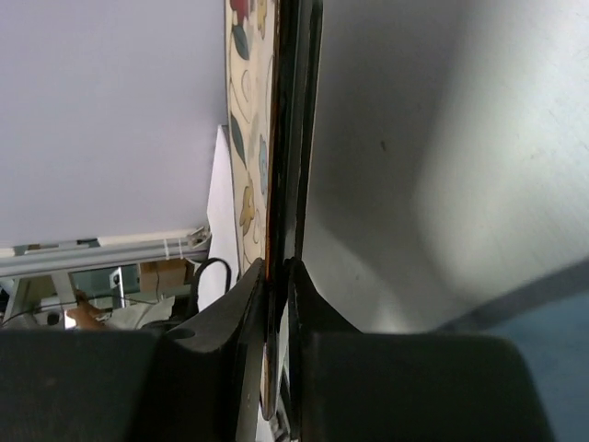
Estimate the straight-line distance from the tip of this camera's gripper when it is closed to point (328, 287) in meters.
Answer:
0.11

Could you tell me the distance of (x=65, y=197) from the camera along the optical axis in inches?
21.68

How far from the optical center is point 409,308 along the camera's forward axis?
17.3 cm

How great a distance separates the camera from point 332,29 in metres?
0.21

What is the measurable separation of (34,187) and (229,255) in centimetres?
29.8

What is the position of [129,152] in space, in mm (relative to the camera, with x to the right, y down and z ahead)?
(-237, -106, 514)

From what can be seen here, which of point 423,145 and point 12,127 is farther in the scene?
point 12,127

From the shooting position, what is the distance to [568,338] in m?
0.10

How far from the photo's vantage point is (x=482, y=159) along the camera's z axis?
0.13 metres

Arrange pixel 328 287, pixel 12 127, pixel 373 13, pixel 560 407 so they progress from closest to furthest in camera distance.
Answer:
1. pixel 560 407
2. pixel 373 13
3. pixel 328 287
4. pixel 12 127

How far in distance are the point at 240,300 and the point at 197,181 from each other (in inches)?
21.48

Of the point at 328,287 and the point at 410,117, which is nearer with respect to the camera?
the point at 410,117

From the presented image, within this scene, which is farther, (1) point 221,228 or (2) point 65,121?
(1) point 221,228

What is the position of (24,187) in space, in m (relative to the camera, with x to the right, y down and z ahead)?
(-0.387, -0.056, 0.510)

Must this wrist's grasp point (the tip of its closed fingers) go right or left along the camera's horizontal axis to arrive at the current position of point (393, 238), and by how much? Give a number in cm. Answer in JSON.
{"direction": "right", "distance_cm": 5.6}

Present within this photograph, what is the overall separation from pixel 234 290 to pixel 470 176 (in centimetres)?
9.5

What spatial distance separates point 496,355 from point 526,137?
0.343 ft

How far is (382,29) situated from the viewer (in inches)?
6.74

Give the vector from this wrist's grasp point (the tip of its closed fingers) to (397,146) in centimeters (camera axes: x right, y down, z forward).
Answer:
(5.5, -5.4, 2.1)

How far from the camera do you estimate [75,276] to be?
0.75 m

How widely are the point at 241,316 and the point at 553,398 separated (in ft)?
0.33

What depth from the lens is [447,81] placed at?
5.48 inches

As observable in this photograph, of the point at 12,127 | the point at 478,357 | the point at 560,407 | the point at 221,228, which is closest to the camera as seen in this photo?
the point at 478,357

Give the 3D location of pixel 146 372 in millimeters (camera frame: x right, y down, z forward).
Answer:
(-13, 13, 32)

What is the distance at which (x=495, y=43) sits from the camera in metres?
0.12

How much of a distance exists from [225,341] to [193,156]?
0.53 meters

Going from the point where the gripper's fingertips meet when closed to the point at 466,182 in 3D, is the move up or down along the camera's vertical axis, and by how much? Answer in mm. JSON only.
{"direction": "up", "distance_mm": 33}
